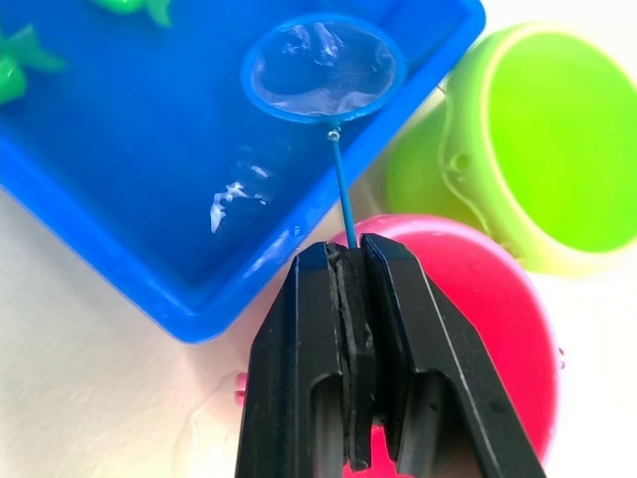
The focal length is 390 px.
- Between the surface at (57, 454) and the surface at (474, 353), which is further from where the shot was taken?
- the surface at (57, 454)
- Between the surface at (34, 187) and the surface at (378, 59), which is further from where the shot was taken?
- the surface at (378, 59)
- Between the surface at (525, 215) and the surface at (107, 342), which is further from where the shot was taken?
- the surface at (107, 342)
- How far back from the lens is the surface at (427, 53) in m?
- ~0.186 meters
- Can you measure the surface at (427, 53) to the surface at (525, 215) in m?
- ~0.091 meters
